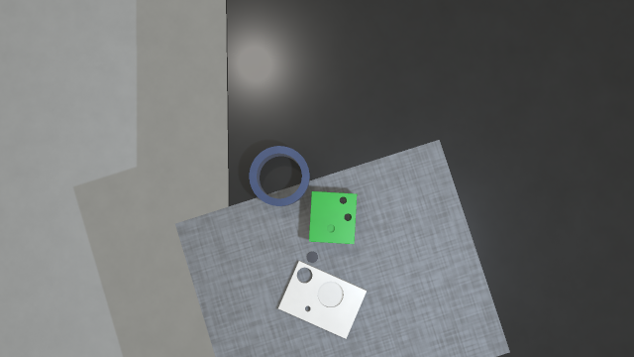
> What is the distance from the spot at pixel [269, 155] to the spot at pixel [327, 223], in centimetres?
15
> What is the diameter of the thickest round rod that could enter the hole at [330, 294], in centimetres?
4
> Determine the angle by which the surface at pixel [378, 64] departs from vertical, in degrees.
90
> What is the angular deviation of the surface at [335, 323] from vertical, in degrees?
90
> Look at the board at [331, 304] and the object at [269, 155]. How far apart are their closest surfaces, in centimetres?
10
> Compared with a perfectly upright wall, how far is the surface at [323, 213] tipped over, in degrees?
90
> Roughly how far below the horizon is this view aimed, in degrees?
87
